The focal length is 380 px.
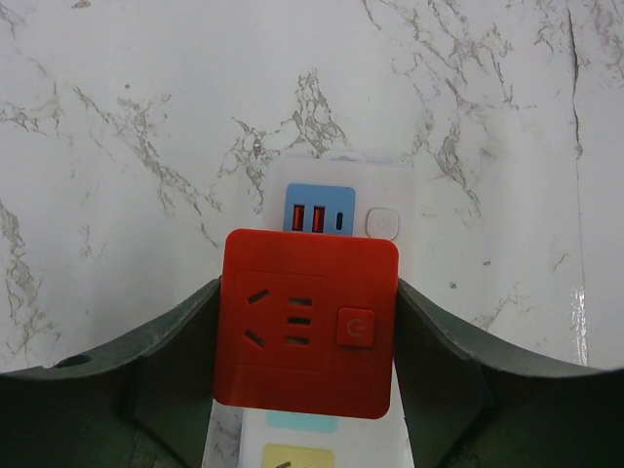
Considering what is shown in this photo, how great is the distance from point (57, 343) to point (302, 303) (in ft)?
0.585

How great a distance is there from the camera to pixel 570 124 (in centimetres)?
21.5

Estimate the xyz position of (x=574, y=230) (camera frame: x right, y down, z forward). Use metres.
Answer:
(0.148, -0.002, 0.211)

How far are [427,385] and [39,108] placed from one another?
10.42 inches

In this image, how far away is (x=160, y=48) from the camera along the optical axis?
9.08 inches

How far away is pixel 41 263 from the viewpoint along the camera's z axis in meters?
0.224

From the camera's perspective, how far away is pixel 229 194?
0.222 metres

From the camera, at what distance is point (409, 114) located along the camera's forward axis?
0.722ft

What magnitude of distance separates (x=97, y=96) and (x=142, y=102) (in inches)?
1.14

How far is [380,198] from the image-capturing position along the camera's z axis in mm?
187

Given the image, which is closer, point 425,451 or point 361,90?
point 425,451

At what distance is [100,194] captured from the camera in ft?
0.739

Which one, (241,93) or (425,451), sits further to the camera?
(241,93)

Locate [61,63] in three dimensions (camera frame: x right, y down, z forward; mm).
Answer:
(-153, -106, 233)

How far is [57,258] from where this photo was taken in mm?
224

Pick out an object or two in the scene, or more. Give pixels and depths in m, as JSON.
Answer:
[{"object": "white power strip", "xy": [341, 179], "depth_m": 0.192}, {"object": "red plug", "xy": [293, 293], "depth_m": 0.125}]

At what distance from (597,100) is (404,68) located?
11.1 cm

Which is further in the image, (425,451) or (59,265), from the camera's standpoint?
(59,265)
